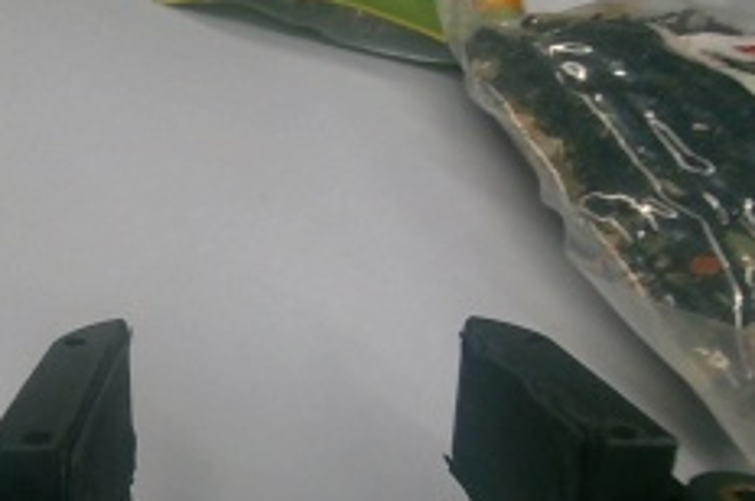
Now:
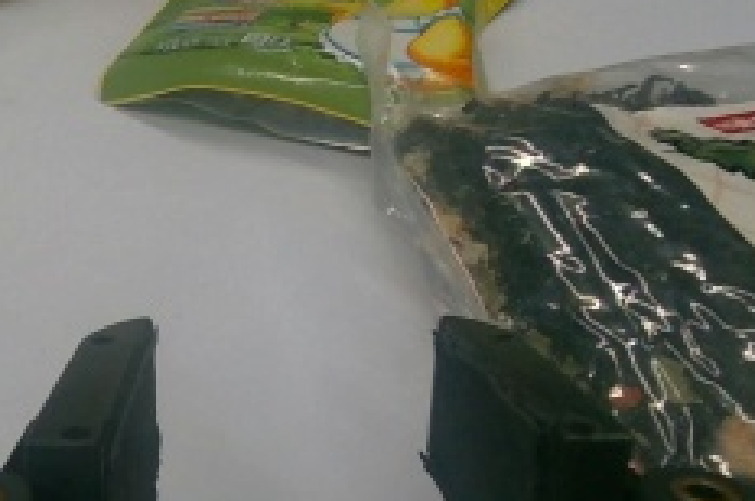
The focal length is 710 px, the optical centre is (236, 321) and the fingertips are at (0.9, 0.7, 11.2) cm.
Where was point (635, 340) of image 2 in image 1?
[711, 218]
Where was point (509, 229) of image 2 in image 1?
[584, 125]
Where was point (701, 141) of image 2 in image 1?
[744, 62]
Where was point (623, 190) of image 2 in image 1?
[688, 94]
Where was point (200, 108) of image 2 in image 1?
[260, 11]
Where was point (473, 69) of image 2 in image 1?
out of view
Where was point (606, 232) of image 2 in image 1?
[677, 128]
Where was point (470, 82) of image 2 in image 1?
[519, 2]
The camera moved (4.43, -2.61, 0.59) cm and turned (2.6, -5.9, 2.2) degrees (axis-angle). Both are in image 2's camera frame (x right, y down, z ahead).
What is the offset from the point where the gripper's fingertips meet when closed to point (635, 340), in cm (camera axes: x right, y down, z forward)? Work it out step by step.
In image 1: (711, 218)
Lens distortion: small
Corrected for the turn = (711, 218) rotated by (-2.6, 5.9, -2.2) degrees = (817, 223)
Parallax in x = 817 - 635 = 182 px
Pixels from centre = 817 - 236 = 581 px
Depth = (focal length * move right - pixels from centre * move ahead) / parallax = (710 * 4.43 - 581 * 0.59) / 182 = (3145.3 - 342.79) / 182 = 2802.51 / 182 = 15.4 cm
Right of the camera = (x - centre x) * depth / focal length = (635 - 236) * 15.4 / 710 = 8.7 cm
Down from the camera = (y - centre y) * depth / focal length = (340 - 321) * 15.4 / 710 = 0.4 cm
Offset = (right, down, depth) - fingertips = (8.7, 0.4, 15.4) - (0.9, 0.7, 11.2) = (7.8, -0.3, 4.2) cm
Is that point where the fingertips would close? no
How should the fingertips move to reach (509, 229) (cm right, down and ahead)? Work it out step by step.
In image 1: (584, 125)
Lens distortion: small
Corrected for the turn = (584, 125) rotated by (-2.6, 5.9, -2.2) degrees = (667, 134)
Parallax in x = 667 - 509 = 158 px
Pixels from centre = 667 - 236 = 431 px
Depth = (focal length * move right - pixels from centre * move ahead) / parallax = (710 * 4.43 - 431 * 0.59) / 158 = (3145.3 - 254.29) / 158 = 2891.01 / 158 = 18.3 cm
Right of the camera = (x - centre x) * depth / focal length = (509 - 236) * 18.3 / 710 = 7.0 cm
Down from the camera = (y - centre y) * depth / focal length = (229 - 321) * 18.3 / 710 = -2.4 cm
Offset = (right, down, depth) - fingertips = (7.0, -2.4, 18.3) - (0.9, 0.7, 11.2) = (6.1, -3.1, 7.1) cm
Is that point where the fingertips would close? no
